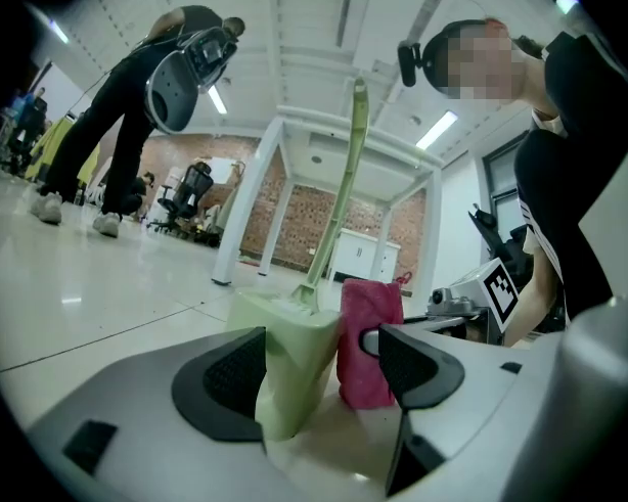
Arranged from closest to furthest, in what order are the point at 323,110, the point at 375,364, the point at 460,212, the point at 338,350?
the point at 375,364 → the point at 338,350 → the point at 460,212 → the point at 323,110

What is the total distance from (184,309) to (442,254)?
321.6 centimetres

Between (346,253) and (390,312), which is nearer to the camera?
(390,312)

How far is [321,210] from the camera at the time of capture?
9.211ft

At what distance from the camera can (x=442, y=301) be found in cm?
15.3

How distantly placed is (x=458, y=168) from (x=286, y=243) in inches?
140.80

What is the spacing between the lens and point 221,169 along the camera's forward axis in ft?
7.58

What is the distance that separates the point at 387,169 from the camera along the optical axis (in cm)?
60.6

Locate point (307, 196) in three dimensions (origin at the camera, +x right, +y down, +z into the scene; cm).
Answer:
(-12.9, -101.5, 281.5)

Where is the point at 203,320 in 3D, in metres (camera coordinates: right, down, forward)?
(-0.205, 0.127, 0.241)

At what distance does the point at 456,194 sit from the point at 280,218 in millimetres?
3080

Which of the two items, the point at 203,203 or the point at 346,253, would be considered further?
the point at 203,203

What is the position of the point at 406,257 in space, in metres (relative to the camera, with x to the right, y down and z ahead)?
(1.865, 0.125, 2.835)

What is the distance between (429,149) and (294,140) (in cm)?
333.3

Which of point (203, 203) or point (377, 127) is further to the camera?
point (203, 203)

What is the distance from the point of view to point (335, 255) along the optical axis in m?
2.29

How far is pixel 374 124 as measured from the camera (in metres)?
2.17

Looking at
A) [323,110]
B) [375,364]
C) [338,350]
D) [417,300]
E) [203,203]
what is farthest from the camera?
[203,203]

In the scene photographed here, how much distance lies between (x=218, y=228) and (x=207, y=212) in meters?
0.30

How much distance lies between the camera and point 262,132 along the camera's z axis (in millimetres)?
2874

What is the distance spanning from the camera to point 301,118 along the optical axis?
54.8cm

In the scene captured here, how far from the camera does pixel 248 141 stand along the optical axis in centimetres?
286.3

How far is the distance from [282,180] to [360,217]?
165.1 cm
